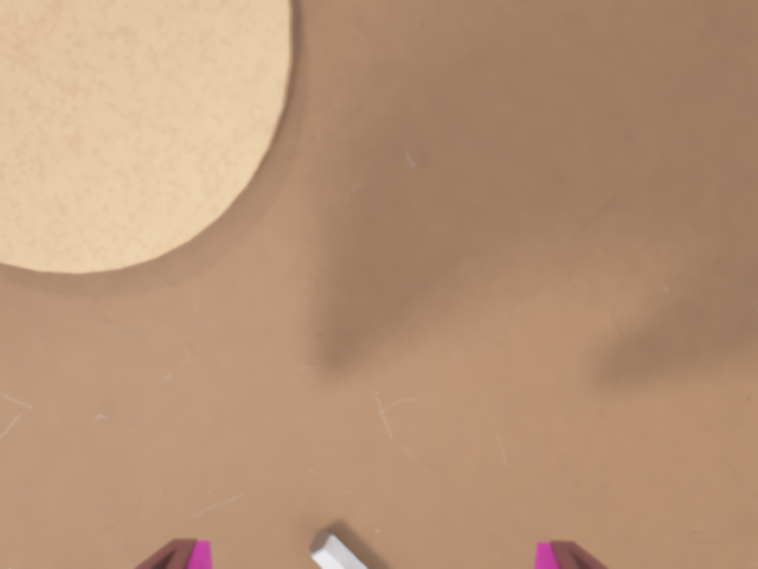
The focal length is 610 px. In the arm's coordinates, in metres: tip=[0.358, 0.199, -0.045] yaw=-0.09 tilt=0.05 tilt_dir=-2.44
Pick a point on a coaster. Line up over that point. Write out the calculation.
Coaster: at (132, 122)
Where the gripper would land: (380, 430)
Offset right in the picture ~ -0.049 m
Offset up in the picture ~ 0.073 m
Picture right, in the arm's axes = (cos(yaw), sin(yaw)) = (cos(-0.09), sin(-0.09)) = (0.996, -0.090)
Picture up, in the arm's axes = (-sin(yaw), cos(yaw)) = (0.090, 0.996)
Move = offset right * picture right + offset up * picture up = -0.049 * (0.996, -0.090) + 0.073 * (0.090, 0.996) = (-0.042, 0.077) m
Goal = tip + move = (0.358, 0.199) + (-0.042, 0.077) = (0.316, 0.276) m
Length of the move = sqrt((-0.042)**2 + 0.077**2) = 0.088 m
Already lined up (within 0.02 m)? 0.088 >= 0.02, so no
